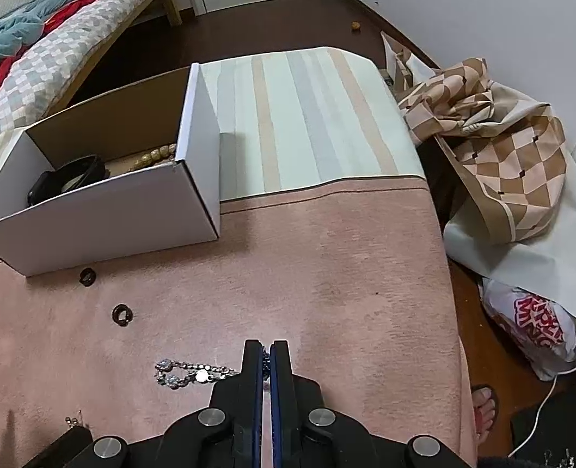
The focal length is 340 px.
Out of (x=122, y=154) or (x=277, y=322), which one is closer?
(x=277, y=322)

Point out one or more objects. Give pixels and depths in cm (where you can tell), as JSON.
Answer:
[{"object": "bag", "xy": [535, 324], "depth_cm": 40.4}, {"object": "black band", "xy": [67, 177]}]

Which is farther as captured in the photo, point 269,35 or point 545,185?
point 269,35

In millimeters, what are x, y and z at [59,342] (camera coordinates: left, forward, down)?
(154, 179, 71)

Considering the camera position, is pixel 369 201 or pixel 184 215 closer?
pixel 184 215

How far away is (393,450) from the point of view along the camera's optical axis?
6.7 cm

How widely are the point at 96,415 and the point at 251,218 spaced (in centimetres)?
15.9

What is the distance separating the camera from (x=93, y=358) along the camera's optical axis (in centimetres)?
17.2

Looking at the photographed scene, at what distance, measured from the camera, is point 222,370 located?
16.4cm

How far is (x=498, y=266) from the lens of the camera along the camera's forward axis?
534 mm

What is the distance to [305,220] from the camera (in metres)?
0.215

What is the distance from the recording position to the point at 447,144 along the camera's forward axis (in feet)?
2.009

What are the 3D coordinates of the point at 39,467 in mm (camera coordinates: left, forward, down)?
(104, 85, 96)

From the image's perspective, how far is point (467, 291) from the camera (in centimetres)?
61.0

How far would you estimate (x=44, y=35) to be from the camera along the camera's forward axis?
2.312 ft

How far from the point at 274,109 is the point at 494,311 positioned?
0.513 metres

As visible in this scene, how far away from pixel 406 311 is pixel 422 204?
79 mm

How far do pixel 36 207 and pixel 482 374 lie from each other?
68.1 centimetres
